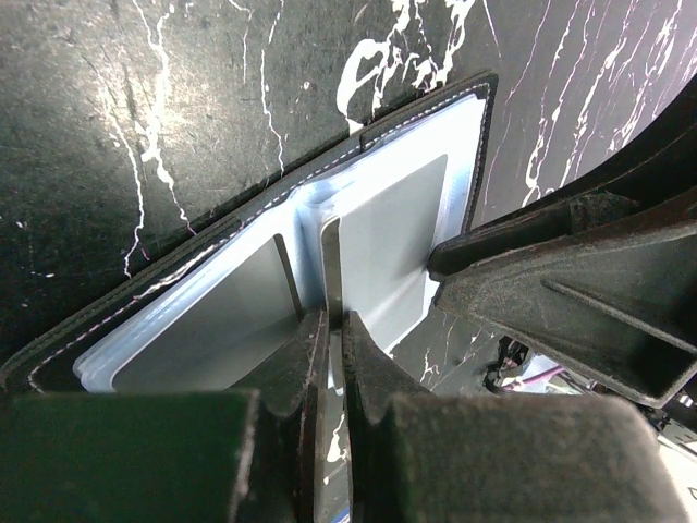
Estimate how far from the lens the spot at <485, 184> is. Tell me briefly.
Approximately 198 mm.
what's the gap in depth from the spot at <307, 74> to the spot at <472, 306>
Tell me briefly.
Around 42 mm deeper.
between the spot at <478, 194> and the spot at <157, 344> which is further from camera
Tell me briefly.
Looks like the spot at <478, 194>.
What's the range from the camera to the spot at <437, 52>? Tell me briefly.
132 mm or so.
